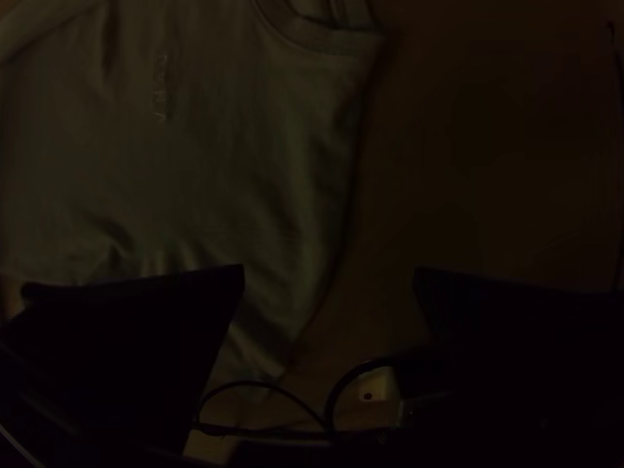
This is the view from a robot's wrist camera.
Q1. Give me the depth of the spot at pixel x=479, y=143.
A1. 188 mm or so.

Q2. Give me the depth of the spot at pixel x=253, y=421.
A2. 274 mm or so.

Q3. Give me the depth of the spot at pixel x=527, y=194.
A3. 195 mm or so.

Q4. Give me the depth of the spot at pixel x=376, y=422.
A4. 266 mm or so.

